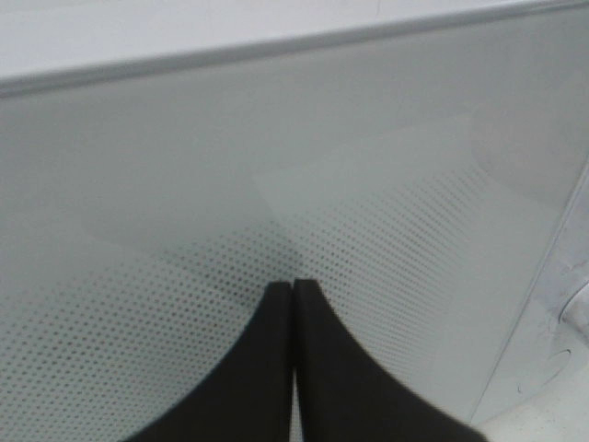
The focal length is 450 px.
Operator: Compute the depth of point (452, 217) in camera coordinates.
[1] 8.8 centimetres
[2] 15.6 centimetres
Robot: 2
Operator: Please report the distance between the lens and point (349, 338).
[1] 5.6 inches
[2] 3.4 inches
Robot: 2
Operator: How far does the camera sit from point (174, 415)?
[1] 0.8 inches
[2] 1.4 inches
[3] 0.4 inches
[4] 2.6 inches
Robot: 4
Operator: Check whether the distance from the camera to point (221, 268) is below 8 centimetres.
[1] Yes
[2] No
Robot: 2
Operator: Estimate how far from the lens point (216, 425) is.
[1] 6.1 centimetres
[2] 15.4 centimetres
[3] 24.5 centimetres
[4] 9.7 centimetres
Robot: 1
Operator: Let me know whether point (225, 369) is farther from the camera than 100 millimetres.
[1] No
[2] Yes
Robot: 1
